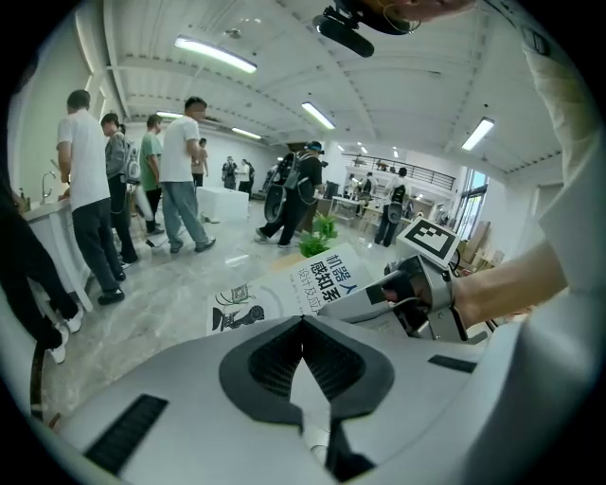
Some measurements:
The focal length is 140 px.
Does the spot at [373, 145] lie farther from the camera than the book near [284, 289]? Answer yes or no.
yes
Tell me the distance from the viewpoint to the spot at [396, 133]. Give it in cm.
277.2 cm
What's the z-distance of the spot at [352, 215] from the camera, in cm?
421.3 cm
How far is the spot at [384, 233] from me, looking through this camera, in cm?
314.8 cm
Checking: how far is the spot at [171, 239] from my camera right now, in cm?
135.2 cm
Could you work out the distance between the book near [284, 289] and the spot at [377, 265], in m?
2.332 m
